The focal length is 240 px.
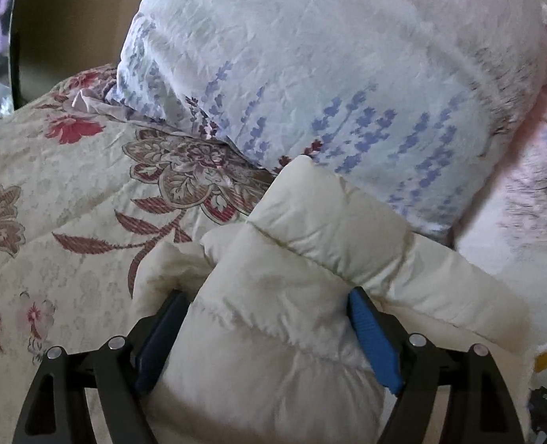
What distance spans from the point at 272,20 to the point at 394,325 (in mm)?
199

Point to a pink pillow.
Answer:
[526,228]

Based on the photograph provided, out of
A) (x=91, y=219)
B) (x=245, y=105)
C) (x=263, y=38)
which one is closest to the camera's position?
(x=91, y=219)

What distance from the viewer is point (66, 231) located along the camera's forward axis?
0.348ft

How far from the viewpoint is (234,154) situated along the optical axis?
19.6cm

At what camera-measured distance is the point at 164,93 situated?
187 millimetres

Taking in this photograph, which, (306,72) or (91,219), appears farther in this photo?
(306,72)

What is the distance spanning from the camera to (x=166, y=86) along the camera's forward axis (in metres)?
0.181

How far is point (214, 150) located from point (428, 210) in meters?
0.191

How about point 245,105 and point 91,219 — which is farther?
point 245,105

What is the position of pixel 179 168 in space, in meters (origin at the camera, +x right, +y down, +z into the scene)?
(-0.069, -0.040, 0.167)

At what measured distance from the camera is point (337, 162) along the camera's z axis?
183 millimetres

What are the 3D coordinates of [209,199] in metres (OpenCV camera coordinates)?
(-0.044, -0.016, 0.164)

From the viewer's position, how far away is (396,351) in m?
0.067

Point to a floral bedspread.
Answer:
(52, 208)

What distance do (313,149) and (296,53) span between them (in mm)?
76

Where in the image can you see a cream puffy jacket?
(301, 248)

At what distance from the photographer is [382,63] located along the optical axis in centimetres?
13.3

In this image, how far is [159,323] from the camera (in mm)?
78

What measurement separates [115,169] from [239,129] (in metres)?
0.103
